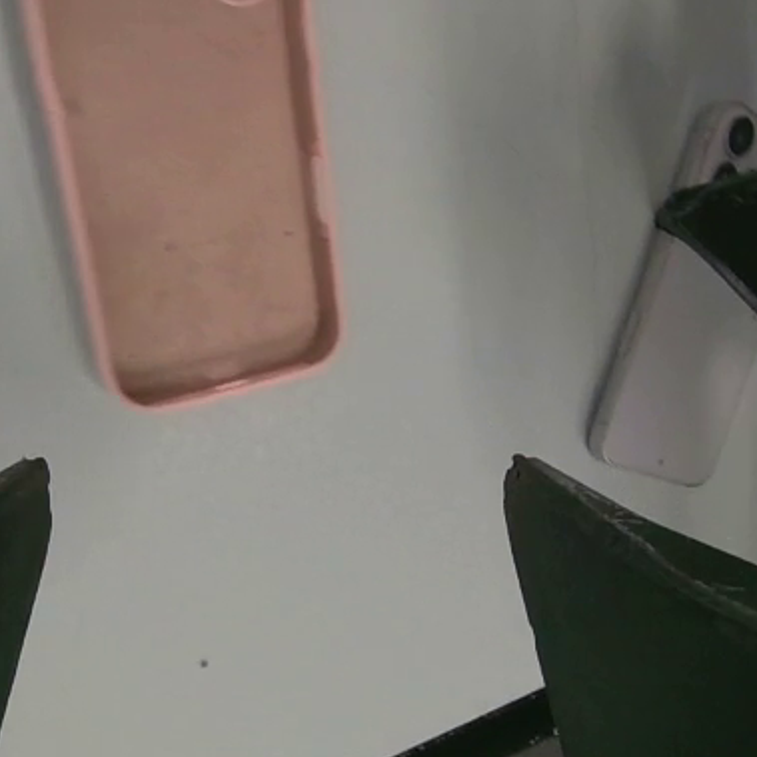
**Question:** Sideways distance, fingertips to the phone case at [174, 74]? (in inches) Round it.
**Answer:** 1 in left

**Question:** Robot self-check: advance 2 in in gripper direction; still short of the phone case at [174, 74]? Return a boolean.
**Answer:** True

